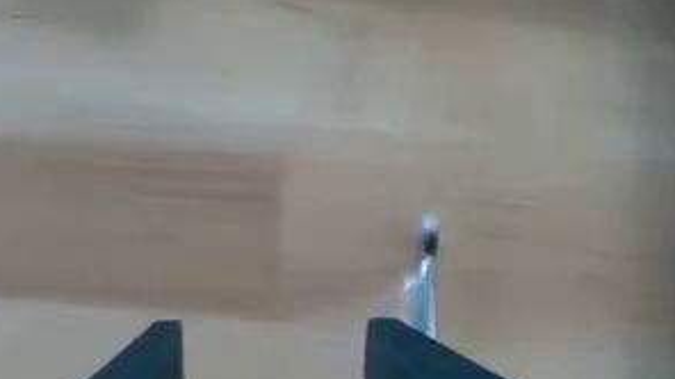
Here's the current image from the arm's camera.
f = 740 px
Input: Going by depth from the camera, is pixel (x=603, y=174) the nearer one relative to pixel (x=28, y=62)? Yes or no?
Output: no
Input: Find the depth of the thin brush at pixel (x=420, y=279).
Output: 6.6 inches
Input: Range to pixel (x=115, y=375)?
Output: 3.2 inches
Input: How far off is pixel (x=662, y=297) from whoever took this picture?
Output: 7.2 inches
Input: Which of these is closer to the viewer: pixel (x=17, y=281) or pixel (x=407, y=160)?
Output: pixel (x=17, y=281)
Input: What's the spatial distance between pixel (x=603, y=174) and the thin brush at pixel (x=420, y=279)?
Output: 2.0 inches
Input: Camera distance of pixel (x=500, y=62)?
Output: 7.0 inches
